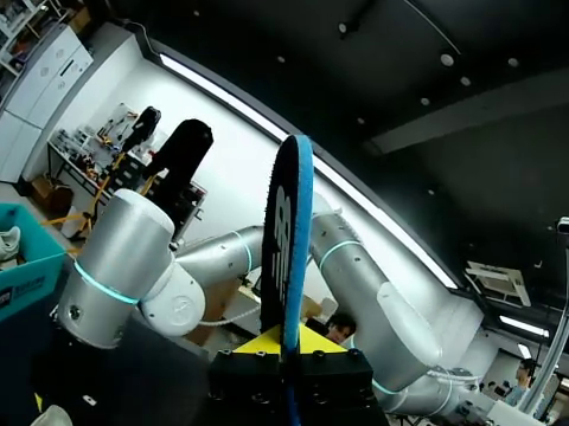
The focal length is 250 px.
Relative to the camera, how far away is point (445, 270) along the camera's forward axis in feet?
11.60

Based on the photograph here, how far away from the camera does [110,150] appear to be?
2.70m

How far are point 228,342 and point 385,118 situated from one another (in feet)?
11.26

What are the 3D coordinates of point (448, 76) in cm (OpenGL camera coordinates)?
(140.9, 123.4, -160.0)

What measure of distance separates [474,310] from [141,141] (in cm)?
636.6

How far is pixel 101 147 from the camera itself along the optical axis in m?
2.65

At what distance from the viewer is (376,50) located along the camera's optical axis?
6.246 feet

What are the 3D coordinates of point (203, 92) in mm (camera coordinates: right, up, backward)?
(-1157, 1727, -3152)

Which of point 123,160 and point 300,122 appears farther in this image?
point 300,122

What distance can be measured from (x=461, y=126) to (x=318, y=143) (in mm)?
1811

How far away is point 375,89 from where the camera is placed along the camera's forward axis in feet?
7.91

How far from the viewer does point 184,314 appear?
32.8 cm

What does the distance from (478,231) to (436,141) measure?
1.87 metres

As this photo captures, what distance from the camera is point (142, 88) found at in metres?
2.91

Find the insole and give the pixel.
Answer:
(288, 249)

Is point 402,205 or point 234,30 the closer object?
point 234,30

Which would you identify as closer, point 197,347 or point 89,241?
point 89,241

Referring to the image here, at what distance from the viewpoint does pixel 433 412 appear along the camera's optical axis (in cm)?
31.0
